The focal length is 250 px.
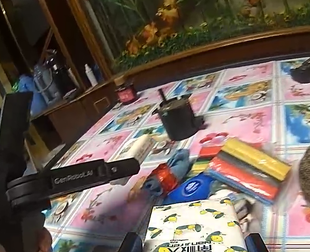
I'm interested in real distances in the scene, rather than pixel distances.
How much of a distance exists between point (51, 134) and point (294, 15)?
6.654 ft

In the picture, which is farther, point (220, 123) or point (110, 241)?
point (220, 123)

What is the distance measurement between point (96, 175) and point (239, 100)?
361 mm

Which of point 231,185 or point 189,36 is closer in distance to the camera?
point 231,185

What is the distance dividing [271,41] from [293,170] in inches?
44.03

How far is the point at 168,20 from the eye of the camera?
1.378m

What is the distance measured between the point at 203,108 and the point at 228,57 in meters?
0.899

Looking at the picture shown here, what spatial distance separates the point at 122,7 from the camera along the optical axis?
147.8cm

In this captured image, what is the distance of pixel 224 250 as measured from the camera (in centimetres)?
9.6

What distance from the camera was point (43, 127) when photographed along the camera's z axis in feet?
6.854

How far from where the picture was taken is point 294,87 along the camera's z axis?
432mm

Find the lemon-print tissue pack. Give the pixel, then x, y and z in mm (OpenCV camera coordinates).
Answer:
(195,251), at (17, 55, 99)

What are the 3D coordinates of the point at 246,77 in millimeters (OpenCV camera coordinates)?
(217, -126, 578)

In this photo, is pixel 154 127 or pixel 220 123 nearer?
pixel 220 123

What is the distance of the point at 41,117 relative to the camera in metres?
1.967

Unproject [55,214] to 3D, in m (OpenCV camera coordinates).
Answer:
(-0.174, 0.140, 0.381)

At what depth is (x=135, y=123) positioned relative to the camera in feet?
1.923

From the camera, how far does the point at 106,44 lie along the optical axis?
1652mm
